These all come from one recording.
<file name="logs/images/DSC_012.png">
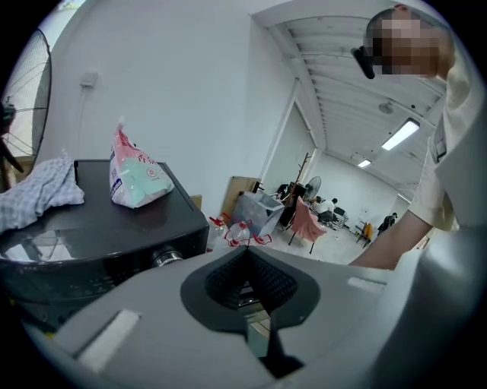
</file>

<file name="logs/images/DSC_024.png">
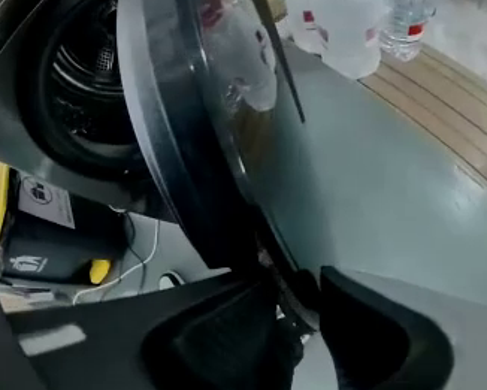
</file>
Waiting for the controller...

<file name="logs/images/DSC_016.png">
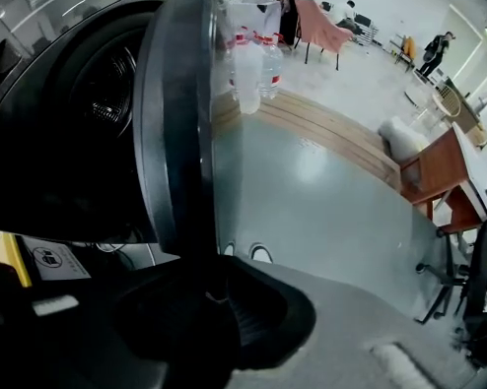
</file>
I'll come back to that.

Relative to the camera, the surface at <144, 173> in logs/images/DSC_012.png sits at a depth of 19 centimetres.
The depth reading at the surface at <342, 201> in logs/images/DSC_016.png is 74 centimetres.
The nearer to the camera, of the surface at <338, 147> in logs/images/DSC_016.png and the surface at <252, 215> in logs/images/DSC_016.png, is the surface at <252, 215> in logs/images/DSC_016.png.
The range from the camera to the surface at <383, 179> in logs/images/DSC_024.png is 61 centimetres.
